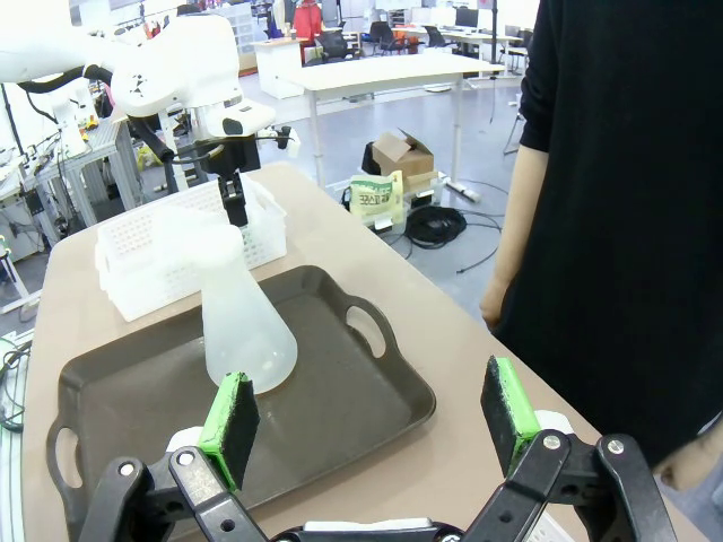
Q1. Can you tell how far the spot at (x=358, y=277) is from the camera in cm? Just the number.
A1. 57.6

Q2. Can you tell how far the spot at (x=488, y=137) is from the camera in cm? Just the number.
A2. 359.6

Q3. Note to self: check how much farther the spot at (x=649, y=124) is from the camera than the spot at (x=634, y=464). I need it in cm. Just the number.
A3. 21.3

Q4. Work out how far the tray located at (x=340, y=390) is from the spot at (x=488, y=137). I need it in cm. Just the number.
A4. 370.6

